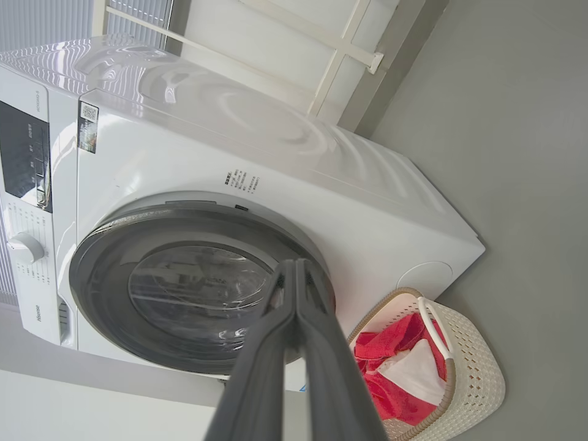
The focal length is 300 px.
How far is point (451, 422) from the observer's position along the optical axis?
1.406ft

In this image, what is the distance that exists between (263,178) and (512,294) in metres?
0.475

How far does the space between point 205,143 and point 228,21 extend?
1010 millimetres

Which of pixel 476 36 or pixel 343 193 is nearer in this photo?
pixel 343 193

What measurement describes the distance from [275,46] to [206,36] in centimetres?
27.0

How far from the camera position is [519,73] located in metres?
0.673

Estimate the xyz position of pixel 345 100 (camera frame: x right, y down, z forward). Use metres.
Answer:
(0.216, -0.512, 1.338)

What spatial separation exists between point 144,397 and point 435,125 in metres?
2.068

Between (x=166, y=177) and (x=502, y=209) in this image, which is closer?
(x=166, y=177)

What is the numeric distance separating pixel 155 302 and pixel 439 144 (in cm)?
83.2

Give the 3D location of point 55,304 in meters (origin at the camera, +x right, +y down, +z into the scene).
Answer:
(-0.448, 0.157, 0.532)

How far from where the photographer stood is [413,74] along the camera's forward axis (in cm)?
115.3

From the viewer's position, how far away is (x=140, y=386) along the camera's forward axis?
5.665 feet

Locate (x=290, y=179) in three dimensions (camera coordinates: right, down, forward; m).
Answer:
(-0.007, -0.060, 0.451)

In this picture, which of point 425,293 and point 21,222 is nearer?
point 21,222

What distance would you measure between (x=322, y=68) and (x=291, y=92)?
15.4cm

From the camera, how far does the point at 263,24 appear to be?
3.928 feet

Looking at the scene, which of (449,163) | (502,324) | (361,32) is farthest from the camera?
(361,32)

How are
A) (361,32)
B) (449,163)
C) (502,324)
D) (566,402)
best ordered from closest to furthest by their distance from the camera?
(566,402) < (502,324) < (449,163) < (361,32)

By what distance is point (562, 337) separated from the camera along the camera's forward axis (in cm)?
42.5

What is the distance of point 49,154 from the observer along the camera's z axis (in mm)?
407

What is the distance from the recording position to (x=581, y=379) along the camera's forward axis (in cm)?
38.3

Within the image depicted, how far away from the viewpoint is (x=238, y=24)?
3.907ft
